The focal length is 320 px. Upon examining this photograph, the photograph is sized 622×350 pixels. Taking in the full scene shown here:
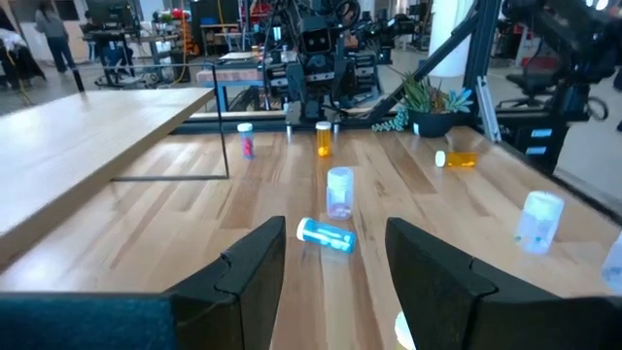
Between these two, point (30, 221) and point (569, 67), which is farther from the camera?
point (569, 67)

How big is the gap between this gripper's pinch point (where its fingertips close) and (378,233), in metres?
0.282

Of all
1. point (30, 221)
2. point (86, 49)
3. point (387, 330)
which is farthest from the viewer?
point (86, 49)

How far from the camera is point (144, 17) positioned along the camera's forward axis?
4.098m

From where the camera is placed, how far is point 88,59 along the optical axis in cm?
408.4

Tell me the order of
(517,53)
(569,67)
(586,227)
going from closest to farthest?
(586,227)
(569,67)
(517,53)

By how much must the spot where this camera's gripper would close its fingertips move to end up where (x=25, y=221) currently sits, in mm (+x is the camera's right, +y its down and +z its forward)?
(-155, 3, 47)

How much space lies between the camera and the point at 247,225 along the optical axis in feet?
1.322

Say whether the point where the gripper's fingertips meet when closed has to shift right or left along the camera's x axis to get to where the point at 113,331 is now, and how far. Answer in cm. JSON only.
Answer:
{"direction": "left", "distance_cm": 3.2}

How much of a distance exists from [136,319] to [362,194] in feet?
1.439

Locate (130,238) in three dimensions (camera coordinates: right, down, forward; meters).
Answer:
(-0.223, 0.074, 0.381)

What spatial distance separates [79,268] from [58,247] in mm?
62

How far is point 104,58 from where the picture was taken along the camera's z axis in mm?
4144

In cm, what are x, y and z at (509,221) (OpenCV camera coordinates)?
(24.9, 5.5, 39.5)

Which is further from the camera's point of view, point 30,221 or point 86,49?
point 86,49

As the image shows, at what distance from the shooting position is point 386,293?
296mm

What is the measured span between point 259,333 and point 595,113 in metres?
0.967

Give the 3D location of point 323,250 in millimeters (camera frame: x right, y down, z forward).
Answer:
(11, 82, 353)

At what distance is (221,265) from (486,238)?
373mm

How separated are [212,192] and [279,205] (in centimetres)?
11.4

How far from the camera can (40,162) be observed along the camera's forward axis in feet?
0.732

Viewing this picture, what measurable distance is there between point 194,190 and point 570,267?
1.591ft

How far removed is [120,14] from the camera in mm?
3997

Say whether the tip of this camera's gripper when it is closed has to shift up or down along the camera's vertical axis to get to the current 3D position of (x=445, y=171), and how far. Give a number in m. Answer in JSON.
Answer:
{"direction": "up", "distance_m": 0.029}

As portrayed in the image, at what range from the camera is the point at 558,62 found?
74.9cm

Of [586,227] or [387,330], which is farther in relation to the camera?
[586,227]

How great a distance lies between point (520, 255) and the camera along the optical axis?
0.337m
